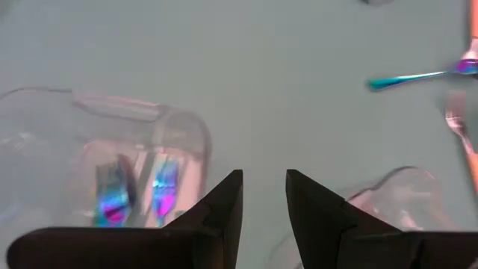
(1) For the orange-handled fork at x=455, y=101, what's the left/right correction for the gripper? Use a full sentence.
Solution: Compared with the fingertips, the orange-handled fork at x=455, y=101 sits off to the side by 31.2 cm right.
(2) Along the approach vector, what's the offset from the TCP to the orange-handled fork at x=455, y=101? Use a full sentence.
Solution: Moving straight along its axis, the tool tip reaches the level of the orange-handled fork at x=455, y=101 after 26.1 cm.
